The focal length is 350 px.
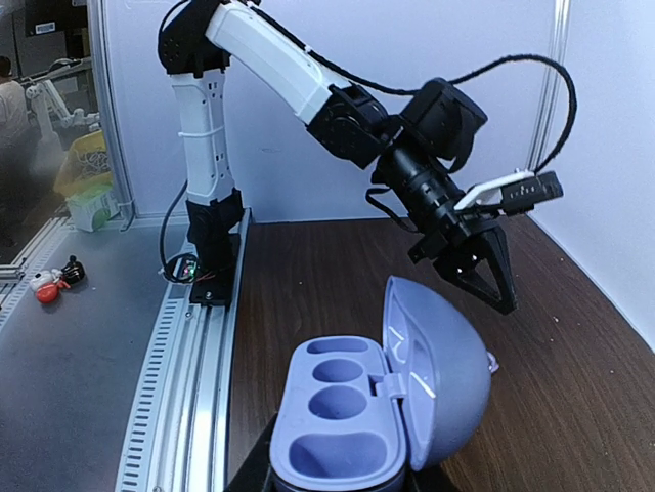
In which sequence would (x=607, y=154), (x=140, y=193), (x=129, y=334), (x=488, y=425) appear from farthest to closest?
1. (x=140, y=193)
2. (x=607, y=154)
3. (x=129, y=334)
4. (x=488, y=425)

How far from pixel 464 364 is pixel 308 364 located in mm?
43

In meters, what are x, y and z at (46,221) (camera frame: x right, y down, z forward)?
(-0.778, -0.060, 0.722)

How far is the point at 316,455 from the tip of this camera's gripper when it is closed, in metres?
0.034

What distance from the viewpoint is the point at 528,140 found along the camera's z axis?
0.768m

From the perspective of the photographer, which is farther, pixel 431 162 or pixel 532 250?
pixel 532 250

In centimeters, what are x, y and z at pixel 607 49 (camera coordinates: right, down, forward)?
(57.3, -40.3, 48.4)

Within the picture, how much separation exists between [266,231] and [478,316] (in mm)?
440

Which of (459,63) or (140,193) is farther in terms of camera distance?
(140,193)

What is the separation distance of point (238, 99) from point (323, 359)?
25.69 inches

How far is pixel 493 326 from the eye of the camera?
49.8cm

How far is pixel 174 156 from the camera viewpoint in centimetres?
67.8

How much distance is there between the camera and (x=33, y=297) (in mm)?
489

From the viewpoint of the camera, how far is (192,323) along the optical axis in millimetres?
484

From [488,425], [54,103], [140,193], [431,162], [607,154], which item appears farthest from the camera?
[54,103]

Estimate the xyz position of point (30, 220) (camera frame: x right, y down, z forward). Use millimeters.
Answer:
(-1302, -99, 1099)

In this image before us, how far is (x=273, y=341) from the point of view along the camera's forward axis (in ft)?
1.536

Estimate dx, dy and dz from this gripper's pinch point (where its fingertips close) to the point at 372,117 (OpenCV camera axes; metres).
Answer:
(0.038, -0.180, 0.238)

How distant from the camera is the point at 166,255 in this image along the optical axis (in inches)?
24.46

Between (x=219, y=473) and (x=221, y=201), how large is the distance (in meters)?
0.369

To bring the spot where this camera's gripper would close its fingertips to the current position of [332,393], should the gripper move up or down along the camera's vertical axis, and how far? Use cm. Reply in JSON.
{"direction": "up", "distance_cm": 1.9}

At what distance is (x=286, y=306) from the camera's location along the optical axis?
527 millimetres

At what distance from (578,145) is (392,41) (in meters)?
0.476

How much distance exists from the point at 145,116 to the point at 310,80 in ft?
1.568

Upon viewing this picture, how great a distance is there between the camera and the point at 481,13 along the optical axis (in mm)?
581

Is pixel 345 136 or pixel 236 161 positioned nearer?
pixel 345 136

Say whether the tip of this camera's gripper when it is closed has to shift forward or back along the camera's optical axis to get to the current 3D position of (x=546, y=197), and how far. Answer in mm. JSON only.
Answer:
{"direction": "forward", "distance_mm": 149}
